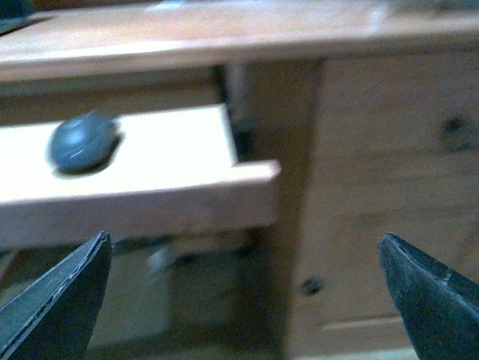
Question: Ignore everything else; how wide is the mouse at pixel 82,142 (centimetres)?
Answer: It measures about 6.6 centimetres.

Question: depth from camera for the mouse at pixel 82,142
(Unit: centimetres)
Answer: Close to 28.1 centimetres.

